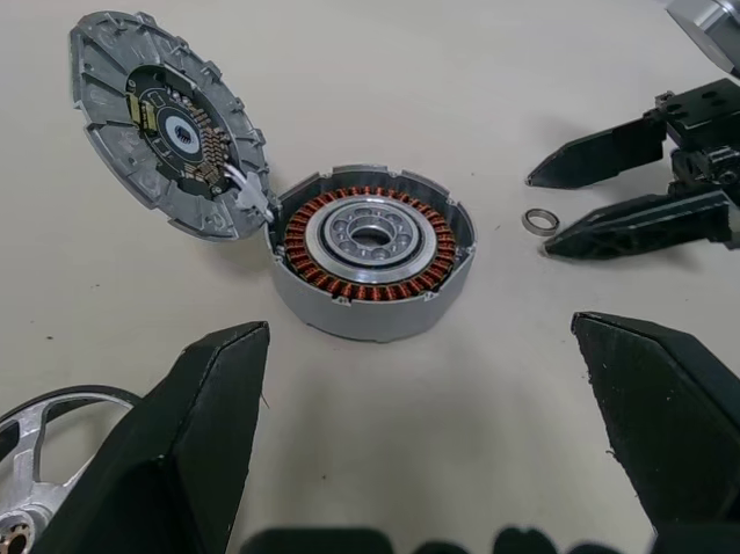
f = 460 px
Seen from the camera, point (x=265, y=337) lies at a depth of 10.0 cm.
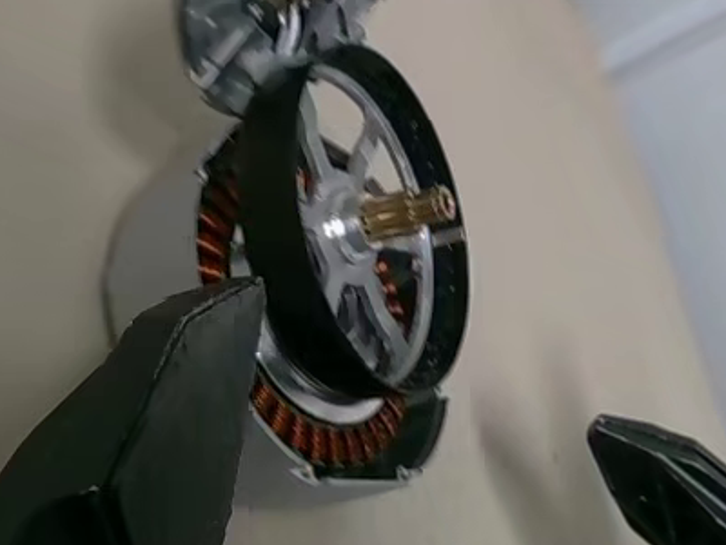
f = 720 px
Seen from the camera, point (x=452, y=253) lies at a depth of 19.7 cm.
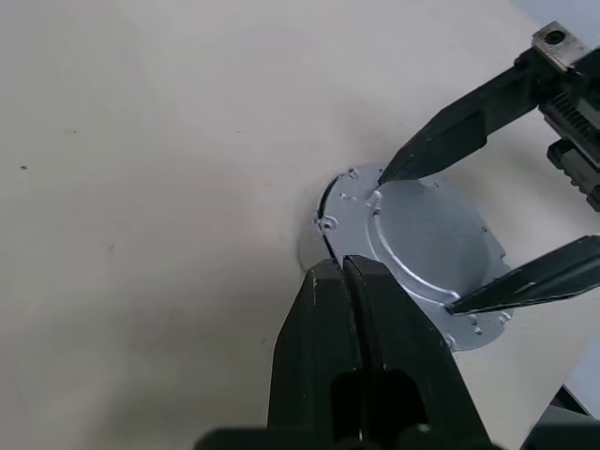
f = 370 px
Seen from the camera, point (x=439, y=252) lies at a depth of 15.3 cm.
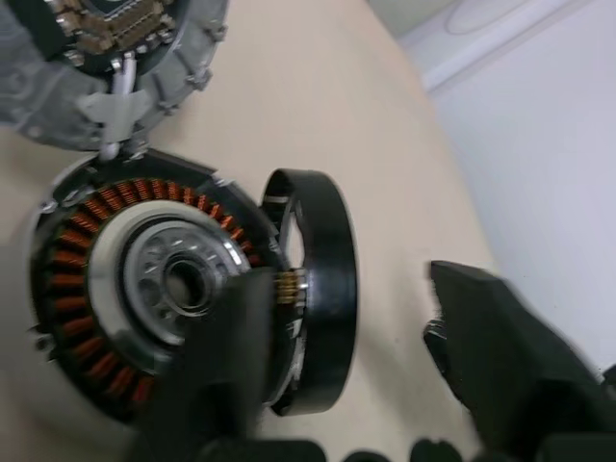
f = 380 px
Seen from the camera, point (x=25, y=376) lies at a depth of 9.2 cm.
